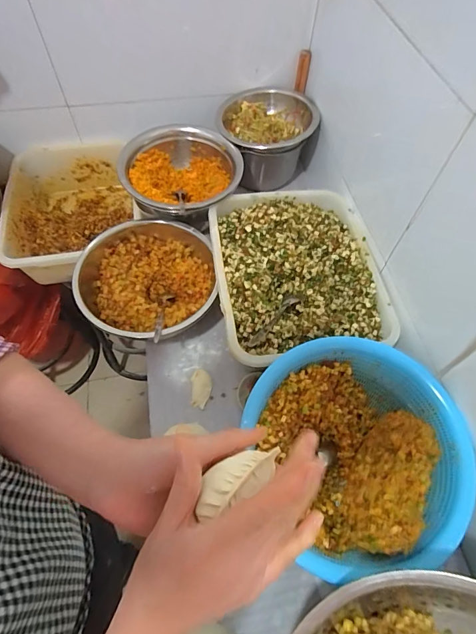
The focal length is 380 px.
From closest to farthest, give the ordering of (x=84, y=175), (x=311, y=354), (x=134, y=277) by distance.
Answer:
(x=311, y=354) → (x=134, y=277) → (x=84, y=175)

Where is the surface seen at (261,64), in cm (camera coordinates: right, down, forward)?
(5.8, -62.3, 88.8)

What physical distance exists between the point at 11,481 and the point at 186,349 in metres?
0.425

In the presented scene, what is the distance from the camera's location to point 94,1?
751 mm

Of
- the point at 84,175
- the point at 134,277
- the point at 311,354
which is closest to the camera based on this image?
the point at 311,354

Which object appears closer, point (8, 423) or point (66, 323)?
point (8, 423)

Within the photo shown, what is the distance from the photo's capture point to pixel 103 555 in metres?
0.516

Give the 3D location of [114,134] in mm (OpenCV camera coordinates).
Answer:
(-327, -490, 985)

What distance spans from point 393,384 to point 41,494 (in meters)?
0.508

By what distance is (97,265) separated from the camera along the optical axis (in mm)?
786

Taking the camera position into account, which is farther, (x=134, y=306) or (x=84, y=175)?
(x=84, y=175)

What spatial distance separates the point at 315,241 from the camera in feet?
2.432

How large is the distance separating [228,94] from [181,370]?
711 mm

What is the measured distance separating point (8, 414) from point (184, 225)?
1.738 ft

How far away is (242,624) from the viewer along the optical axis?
1.862ft

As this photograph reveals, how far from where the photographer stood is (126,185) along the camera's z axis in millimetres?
789

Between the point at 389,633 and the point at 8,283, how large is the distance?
97.6cm

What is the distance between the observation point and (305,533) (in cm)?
27.3

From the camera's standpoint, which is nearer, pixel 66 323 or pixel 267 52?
pixel 267 52

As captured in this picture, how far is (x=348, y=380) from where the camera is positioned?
63.9 centimetres

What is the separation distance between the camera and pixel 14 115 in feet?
3.032

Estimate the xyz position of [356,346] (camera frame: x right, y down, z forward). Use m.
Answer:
(0.191, 0.046, 0.605)

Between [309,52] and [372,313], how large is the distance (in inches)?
25.64
